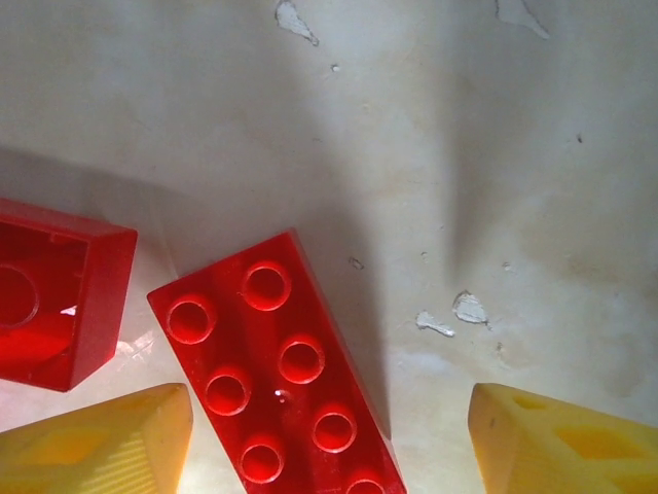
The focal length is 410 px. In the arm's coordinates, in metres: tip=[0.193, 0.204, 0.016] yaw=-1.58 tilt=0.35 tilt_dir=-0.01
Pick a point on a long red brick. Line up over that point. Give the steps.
Long red brick: at (278, 360)
Spot straight below the gripper: (331, 404)
Gap right in the picture ≈ -0.010 m
Gap up in the picture ≈ 0.015 m
Picture right, in the arm's axes = (cos(yaw), sin(yaw)) = (cos(-1.58), sin(-1.58)) = (-0.009, -1.000)
Picture up, in the arm's axes = (-sin(yaw), cos(yaw)) = (1.000, -0.009)
Move = gap right * picture right + gap up * picture up = -0.010 * (-0.009, -1.000) + 0.015 * (1.000, -0.009) = (0.015, 0.010) m
Goal = tip + move = (0.193, 0.204) + (0.015, 0.010) = (0.208, 0.214) m
Length of the move = sqrt(0.015^2 + 0.010^2) = 0.018 m
Already lined up (within 0.02 m)? 0.018 < 0.02, so yes
